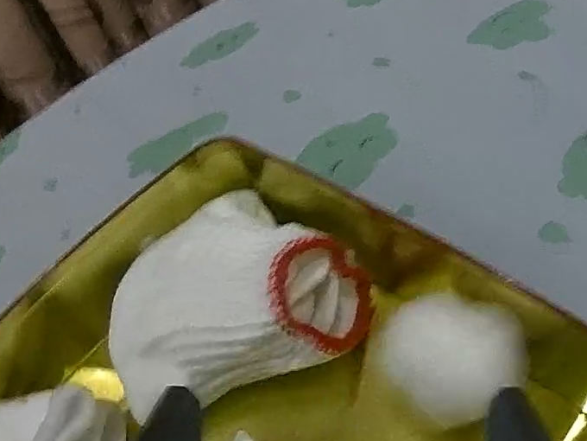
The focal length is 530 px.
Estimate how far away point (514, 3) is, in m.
0.322
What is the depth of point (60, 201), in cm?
28.3
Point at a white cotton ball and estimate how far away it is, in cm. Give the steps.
Location: (449, 351)
Endpoints: (405, 392), (503, 310)
Apparent span = sqrt((503 - 405)**2 + (392 - 310)**2) = 128 px
True span ~ 3.5 cm
Depth = focal length * true span / apparent span = 530 * 3.5 / 128 = 14.5 cm
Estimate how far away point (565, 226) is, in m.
0.206
